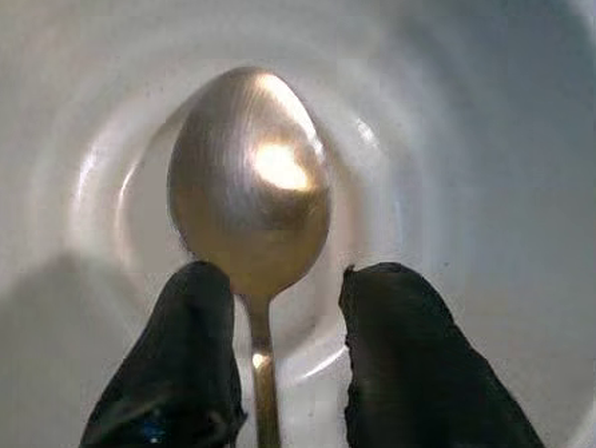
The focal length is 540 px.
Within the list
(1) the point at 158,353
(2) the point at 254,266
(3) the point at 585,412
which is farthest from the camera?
(2) the point at 254,266

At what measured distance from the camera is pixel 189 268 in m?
0.095

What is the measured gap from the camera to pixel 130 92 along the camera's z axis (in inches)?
5.36

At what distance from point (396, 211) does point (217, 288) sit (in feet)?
0.235

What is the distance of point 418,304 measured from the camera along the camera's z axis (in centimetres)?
8.3

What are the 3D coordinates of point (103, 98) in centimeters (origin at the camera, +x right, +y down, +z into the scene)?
(-4.9, -3.2, 13.4)

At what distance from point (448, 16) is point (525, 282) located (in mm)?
63

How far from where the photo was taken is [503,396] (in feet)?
0.220

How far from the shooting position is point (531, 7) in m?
0.116

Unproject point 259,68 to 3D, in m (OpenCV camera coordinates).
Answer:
(-0.010, -0.039, 0.138)

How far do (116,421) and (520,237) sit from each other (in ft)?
0.341

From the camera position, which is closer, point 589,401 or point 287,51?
point 589,401

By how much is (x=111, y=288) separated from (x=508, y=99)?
0.104m

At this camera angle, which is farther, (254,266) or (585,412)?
(254,266)

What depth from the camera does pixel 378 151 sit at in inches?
5.72

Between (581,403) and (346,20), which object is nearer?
(581,403)

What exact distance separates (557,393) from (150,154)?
106 mm

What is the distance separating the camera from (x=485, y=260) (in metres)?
0.138

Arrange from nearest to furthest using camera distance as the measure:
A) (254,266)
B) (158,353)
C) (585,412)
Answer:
(158,353) < (585,412) < (254,266)

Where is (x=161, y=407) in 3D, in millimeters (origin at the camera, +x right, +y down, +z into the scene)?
(-16, 21, 61)

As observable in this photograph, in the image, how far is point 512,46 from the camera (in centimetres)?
12.3

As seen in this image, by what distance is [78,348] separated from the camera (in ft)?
0.404

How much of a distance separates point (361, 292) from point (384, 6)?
7.6cm
